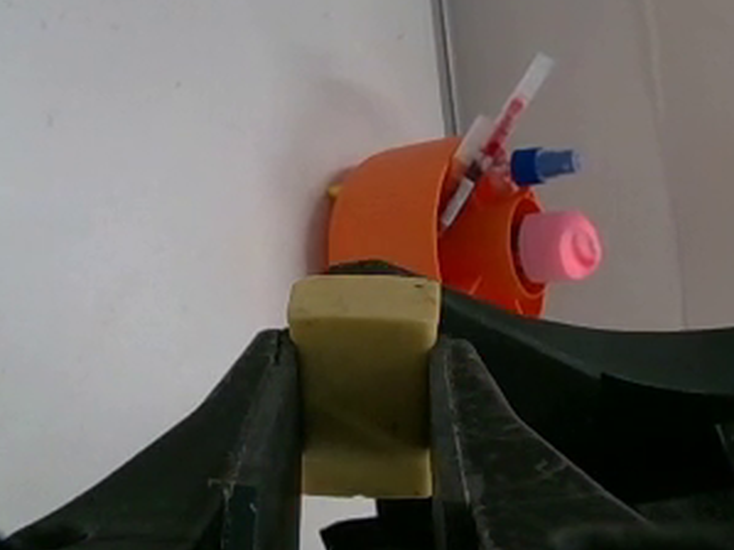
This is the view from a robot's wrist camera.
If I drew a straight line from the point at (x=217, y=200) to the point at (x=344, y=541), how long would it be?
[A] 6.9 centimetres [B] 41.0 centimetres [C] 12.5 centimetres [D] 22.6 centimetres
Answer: B
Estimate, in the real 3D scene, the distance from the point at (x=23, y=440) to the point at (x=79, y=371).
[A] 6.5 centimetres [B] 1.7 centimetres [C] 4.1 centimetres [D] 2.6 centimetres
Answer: C
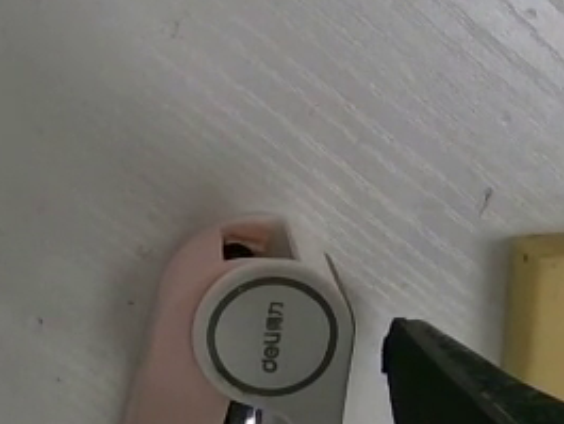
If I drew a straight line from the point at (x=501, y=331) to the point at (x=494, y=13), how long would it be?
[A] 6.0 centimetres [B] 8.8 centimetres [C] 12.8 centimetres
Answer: A
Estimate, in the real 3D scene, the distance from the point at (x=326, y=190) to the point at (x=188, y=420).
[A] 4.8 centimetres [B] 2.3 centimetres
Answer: A
